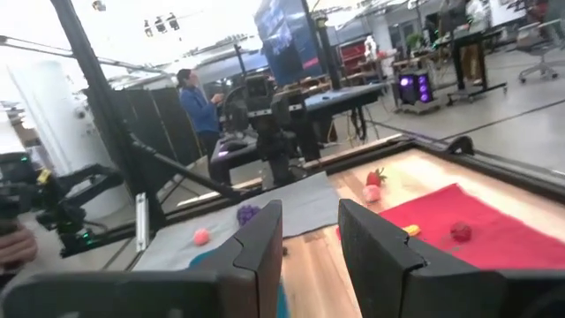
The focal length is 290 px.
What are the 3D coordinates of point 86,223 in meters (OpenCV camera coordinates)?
(-0.558, 0.177, 0.806)

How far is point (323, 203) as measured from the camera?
604 millimetres

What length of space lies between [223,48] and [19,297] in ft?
14.325

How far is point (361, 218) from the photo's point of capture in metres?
0.085

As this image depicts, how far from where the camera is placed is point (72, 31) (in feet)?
2.079

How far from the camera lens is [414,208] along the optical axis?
0.475 m

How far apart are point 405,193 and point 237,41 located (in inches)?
156.14

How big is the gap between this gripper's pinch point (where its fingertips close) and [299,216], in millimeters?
480

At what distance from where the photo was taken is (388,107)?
5.053 metres

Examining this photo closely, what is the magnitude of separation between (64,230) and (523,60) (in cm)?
626.4

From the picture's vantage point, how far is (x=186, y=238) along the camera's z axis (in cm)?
64.3

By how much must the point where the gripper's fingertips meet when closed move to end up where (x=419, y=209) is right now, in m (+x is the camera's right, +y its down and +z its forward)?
(0.212, 0.061, 0.358)

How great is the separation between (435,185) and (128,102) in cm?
398.3

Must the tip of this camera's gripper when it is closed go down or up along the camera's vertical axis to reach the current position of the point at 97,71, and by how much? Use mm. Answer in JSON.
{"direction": "up", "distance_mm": 227}

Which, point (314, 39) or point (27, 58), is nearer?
point (314, 39)

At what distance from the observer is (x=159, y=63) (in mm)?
3999

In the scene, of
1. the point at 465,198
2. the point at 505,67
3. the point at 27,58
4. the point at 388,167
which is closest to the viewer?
the point at 465,198

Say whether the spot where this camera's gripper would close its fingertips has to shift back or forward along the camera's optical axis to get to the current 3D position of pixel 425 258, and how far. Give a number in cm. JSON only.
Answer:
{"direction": "back", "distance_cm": 4.7}

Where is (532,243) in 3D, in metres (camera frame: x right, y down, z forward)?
(0.291, 0.096, 0.332)

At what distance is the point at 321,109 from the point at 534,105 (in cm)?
332.6

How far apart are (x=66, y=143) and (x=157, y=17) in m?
2.007

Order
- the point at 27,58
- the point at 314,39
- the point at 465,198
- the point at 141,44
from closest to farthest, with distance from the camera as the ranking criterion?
the point at 465,198, the point at 314,39, the point at 27,58, the point at 141,44

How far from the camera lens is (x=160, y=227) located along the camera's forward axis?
0.756m

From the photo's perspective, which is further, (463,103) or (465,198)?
(463,103)

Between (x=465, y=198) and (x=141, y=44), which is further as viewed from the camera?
(x=141, y=44)

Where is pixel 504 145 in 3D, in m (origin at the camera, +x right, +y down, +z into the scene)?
(1.942, -0.139, 2.496)

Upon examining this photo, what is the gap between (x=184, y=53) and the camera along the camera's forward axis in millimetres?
3997
